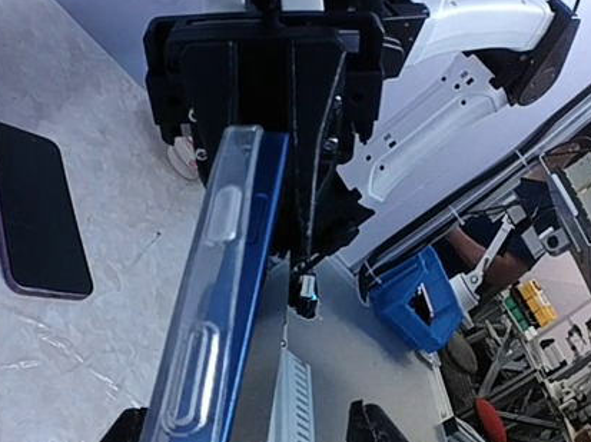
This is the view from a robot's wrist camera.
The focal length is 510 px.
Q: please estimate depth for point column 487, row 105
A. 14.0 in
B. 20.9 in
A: B
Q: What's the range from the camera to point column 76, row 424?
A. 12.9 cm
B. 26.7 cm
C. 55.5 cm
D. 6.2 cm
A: B
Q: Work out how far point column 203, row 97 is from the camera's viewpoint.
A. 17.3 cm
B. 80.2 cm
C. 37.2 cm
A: A
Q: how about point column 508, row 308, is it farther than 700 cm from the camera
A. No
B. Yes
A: A
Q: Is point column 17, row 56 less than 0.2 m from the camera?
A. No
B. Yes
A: A
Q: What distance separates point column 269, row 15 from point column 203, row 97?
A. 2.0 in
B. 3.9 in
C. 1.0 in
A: A
